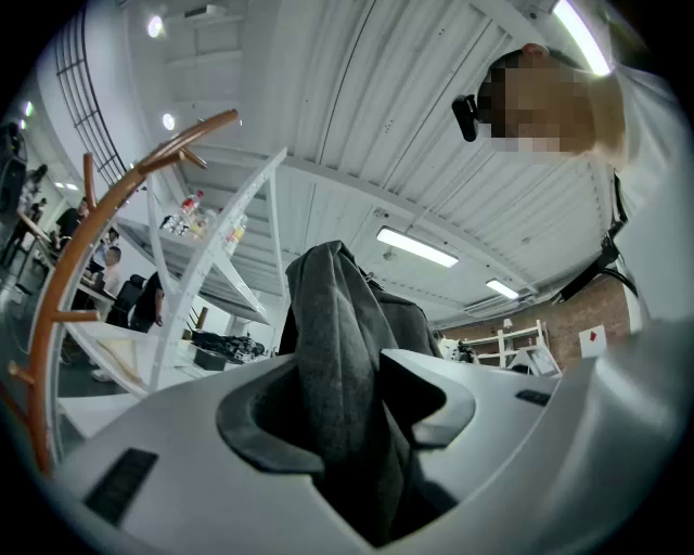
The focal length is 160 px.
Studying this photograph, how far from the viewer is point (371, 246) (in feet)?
7.241

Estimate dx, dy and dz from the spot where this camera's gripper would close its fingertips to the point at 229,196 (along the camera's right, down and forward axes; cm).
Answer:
(-61.9, -46.4, 58.6)

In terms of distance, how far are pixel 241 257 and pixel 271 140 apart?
3.546ft

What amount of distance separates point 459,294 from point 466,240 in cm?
161.3

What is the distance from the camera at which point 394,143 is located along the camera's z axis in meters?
1.088

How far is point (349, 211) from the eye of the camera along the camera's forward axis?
1781 millimetres

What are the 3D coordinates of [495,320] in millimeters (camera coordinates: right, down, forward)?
(3400, 1035, 2945)

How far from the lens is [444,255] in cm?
168.5

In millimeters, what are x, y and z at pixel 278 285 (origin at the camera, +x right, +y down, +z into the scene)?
(-736, 109, 1671)

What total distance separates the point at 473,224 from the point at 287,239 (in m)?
2.486

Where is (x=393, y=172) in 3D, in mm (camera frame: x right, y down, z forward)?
(417, -934, 1318)

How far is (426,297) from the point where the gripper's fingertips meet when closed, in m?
3.252

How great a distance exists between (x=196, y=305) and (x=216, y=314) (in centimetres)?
51.1

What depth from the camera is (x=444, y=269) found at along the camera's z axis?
90.75 inches

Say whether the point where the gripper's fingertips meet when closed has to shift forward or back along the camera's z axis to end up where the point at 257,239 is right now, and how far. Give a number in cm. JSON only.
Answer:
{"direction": "forward", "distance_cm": 88.0}

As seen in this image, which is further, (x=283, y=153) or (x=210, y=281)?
(x=210, y=281)

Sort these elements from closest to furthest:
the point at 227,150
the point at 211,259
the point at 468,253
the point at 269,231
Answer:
the point at 211,259, the point at 227,150, the point at 269,231, the point at 468,253

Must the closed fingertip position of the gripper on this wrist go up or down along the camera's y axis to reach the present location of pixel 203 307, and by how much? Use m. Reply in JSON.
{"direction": "down", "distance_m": 0.660}

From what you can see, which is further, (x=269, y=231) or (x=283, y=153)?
(x=269, y=231)

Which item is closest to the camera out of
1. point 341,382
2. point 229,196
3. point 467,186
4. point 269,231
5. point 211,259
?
point 341,382

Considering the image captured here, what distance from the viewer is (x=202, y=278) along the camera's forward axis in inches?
13.37

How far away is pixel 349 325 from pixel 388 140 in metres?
1.519

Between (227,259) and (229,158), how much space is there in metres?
0.466

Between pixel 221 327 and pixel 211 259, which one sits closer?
pixel 211 259

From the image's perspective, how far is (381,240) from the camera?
1656 mm

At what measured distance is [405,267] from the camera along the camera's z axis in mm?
2445

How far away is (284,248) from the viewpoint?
257.8 cm
